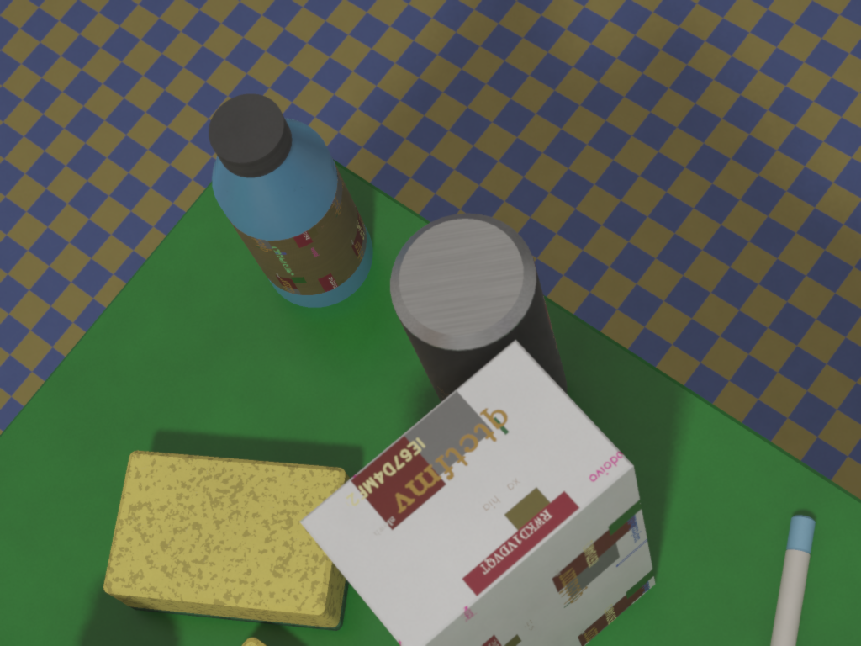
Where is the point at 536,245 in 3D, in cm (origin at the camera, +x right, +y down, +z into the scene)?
(11.1, -8.2, 174.4)

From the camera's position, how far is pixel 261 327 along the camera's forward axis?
0.74 metres

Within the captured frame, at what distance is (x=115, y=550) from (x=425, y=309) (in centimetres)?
18.4

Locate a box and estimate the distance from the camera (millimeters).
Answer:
[493, 520], 516 millimeters

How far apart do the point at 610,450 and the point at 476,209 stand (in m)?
1.26

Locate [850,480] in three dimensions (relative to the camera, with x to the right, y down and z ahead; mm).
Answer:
(405, 152, 1600)

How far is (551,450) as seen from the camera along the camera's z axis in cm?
52.1

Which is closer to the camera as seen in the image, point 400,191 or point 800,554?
point 800,554

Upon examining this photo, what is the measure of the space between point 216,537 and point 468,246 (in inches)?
6.78

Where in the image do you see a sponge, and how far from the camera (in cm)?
(225, 541), 67.3 cm

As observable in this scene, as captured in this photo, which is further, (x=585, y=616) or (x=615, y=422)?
(x=615, y=422)

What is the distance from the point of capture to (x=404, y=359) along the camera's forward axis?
72.8 cm

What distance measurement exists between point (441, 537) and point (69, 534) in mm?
264

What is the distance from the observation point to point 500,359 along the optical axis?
53.5 centimetres

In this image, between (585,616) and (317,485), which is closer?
(585,616)

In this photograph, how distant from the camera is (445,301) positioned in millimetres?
589

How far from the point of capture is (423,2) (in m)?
1.87

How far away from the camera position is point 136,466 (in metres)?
0.69

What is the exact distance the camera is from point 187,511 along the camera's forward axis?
2.232ft
